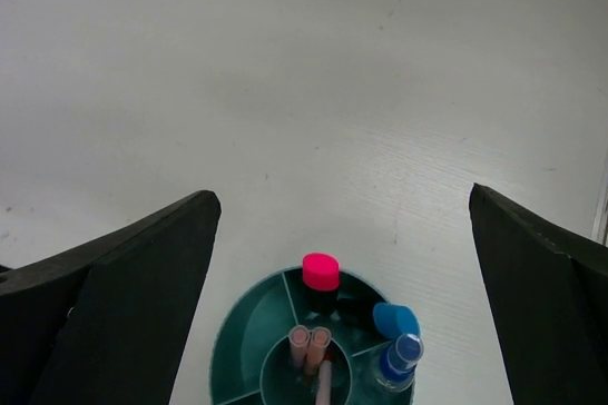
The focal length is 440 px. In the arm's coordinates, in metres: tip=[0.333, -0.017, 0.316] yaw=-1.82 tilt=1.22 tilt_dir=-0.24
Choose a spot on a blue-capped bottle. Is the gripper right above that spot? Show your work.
Blue-capped bottle: at (392, 368)
Spot straight below the gripper: (361, 262)
Error right in the image ≈ 0.022 m
Error up in the image ≈ -0.075 m
Image right, in the arm's axes = (cos(yaw), sin(yaw)) = (cos(-1.82), sin(-1.82)) = (-0.247, -0.969)
Image up, in the arm's axes = (-sin(yaw), cos(yaw)) = (0.969, -0.247)
Move = error right * image right + error up * image up = 0.022 * (-0.247, -0.969) + (-0.075) * (0.969, -0.247) = (-0.078, -0.003) m
Goal = tip + move = (0.333, -0.017) + (-0.078, -0.003) = (0.255, -0.020) m
Distance to move = sqrt((-0.078)^2 + (-0.003)^2) = 0.078 m
Lined up (within 0.02 m)? 0.078 >= 0.02, so no
